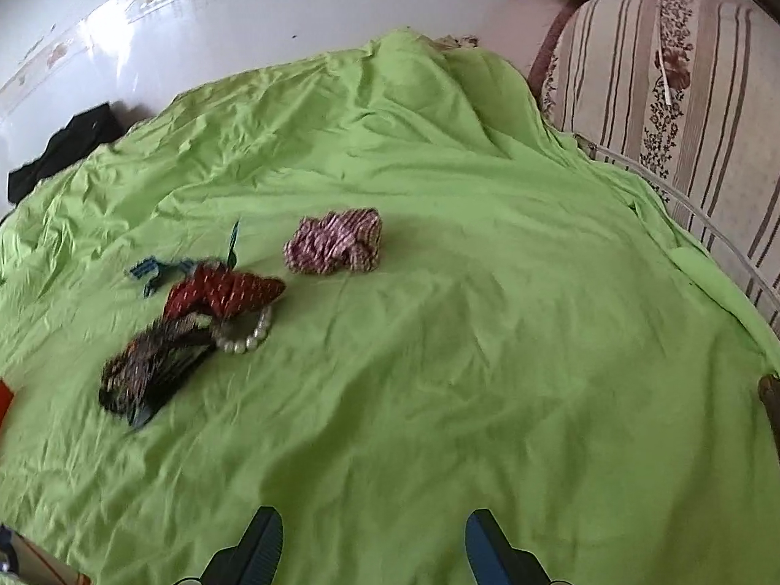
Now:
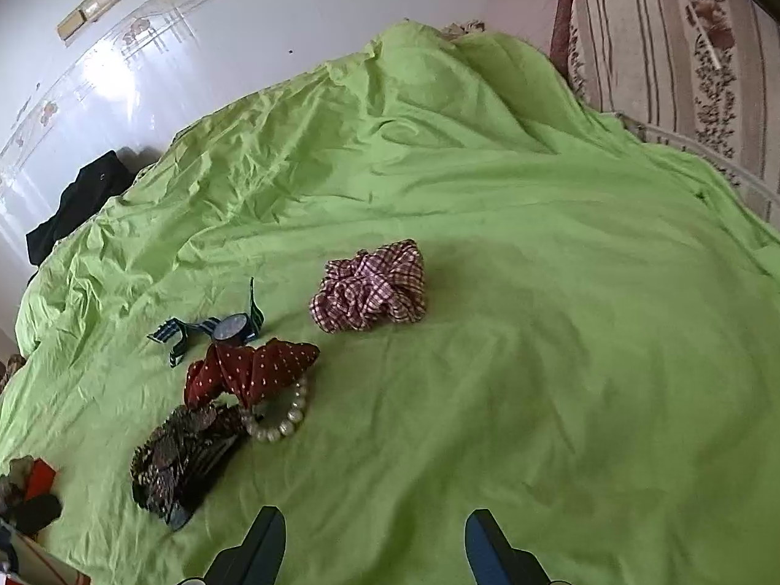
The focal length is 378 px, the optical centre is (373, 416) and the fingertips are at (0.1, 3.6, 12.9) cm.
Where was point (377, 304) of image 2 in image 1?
[340, 250]
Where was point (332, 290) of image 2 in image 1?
[304, 238]
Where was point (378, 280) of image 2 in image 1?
[344, 232]
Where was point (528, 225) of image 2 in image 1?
[475, 210]
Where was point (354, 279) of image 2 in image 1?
[324, 231]
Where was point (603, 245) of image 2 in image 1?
[535, 230]
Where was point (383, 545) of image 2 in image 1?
[330, 422]
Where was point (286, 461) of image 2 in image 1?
[249, 367]
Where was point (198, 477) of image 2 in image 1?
[167, 379]
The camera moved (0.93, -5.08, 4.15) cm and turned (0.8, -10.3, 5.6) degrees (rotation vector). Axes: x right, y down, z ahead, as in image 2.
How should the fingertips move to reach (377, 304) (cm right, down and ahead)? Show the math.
In image 1: (340, 250)
Lens distortion: too large to triangulate
Depth by eye ≈ 22.6 cm
Right of the camera ≈ 0.2 cm
Down from the camera ≈ -6.9 cm
Offset = (right, down, depth) - fingertips = (0.2, -6.9, 22.6) - (0.1, 3.6, 12.9) = (0.1, -10.5, 9.7) cm
Between the fingers? no
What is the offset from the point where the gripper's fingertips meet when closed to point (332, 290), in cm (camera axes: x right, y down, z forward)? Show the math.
In image 1: (304, 238)
Lens distortion: too large to triangulate
Depth by eye ≈ 24.9 cm
Right of the camera ≈ -2.9 cm
Down from the camera ≈ -8.7 cm
Offset = (right, down, depth) - fingertips = (-2.9, -8.7, 24.9) - (0.1, 3.6, 12.9) = (-3.0, -12.3, 12.0) cm
Between the fingers? no
